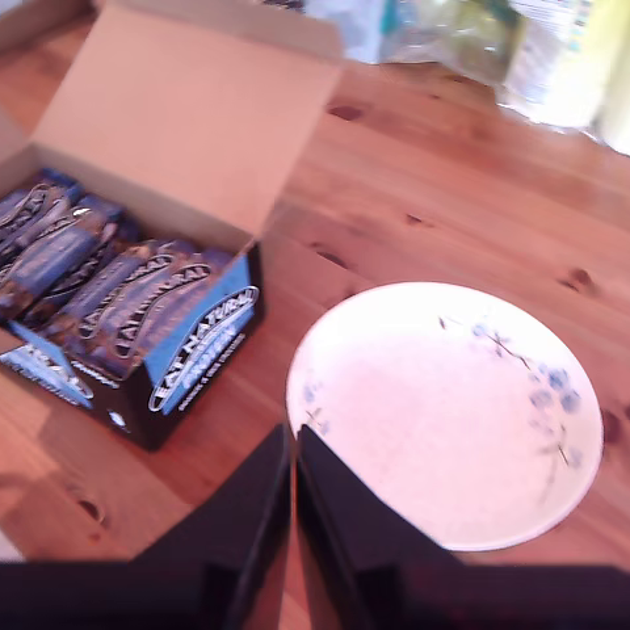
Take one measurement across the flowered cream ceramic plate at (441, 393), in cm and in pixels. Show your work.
Physical span ≈ 19.3 cm
Opposite edges: (334, 309), (576, 504)
Span in the image = √((576 - 334)² + (504 - 309)²) = 311 px
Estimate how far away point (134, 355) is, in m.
0.365
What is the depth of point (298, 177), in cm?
59.4
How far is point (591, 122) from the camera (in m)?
0.616
